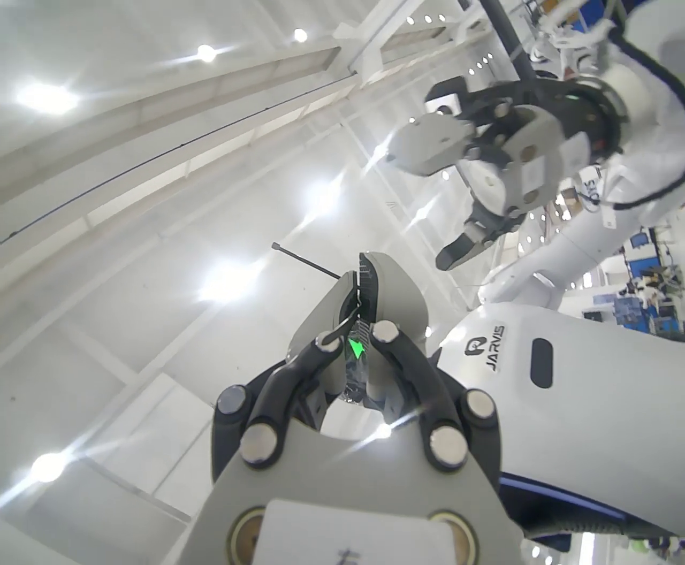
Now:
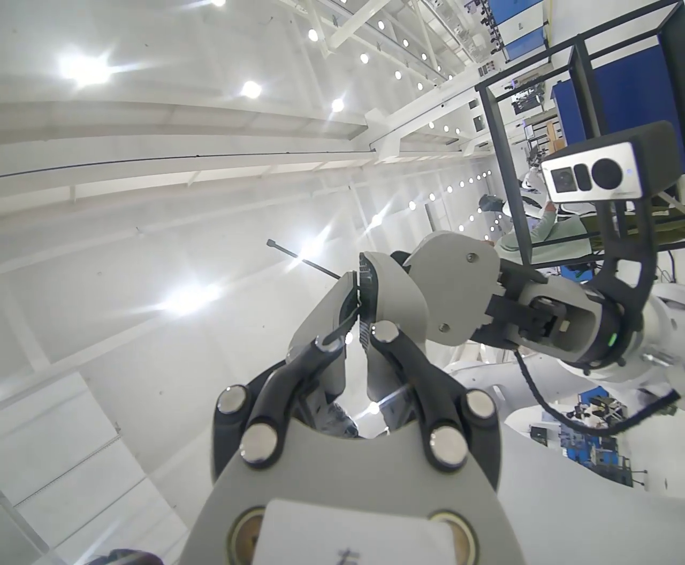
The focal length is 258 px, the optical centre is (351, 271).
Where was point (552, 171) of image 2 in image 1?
moved
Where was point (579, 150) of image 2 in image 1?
out of view
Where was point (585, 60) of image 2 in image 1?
out of view
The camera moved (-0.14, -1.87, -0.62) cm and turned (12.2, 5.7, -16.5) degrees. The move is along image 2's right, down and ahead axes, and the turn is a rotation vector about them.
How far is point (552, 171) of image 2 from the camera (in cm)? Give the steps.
In image 1: it moved, so can't triangulate
Estimated depth ≈ 16.8 cm
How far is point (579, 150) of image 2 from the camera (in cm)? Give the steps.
In image 1: out of view, so can't triangulate
Estimated depth ≈ 14.8 cm
